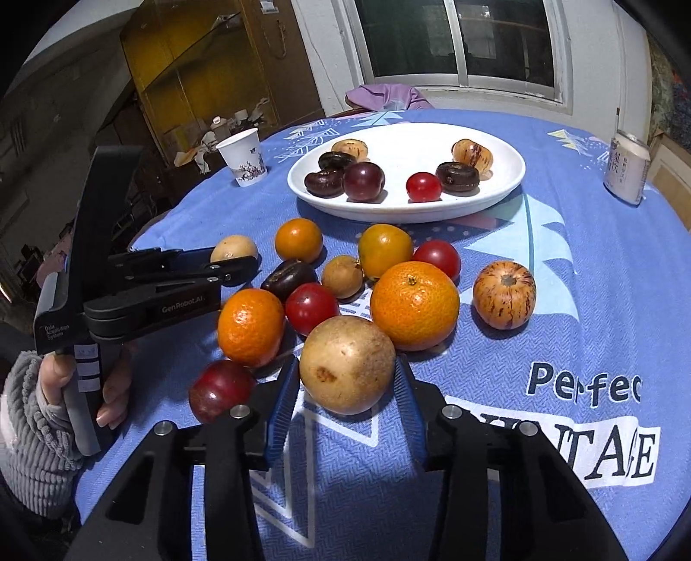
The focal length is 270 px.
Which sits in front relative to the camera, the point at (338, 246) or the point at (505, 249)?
The point at (505, 249)
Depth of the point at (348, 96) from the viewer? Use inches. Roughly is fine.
39 inches
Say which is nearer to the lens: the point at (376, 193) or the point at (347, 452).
The point at (347, 452)
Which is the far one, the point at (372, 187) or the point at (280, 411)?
The point at (372, 187)
